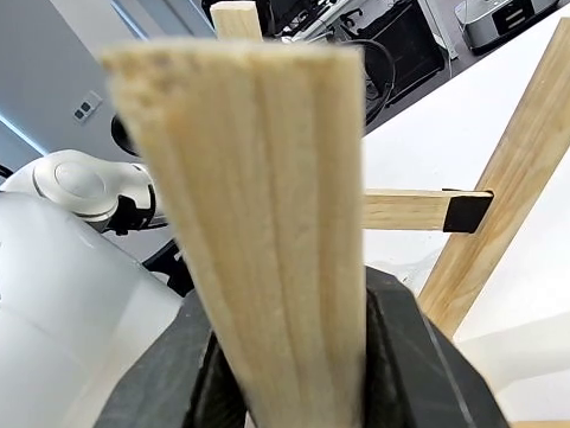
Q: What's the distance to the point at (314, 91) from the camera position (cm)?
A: Approx. 7.2 cm.
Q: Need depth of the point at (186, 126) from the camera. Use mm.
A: Approx. 75 mm.
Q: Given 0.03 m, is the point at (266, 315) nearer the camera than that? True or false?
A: False.
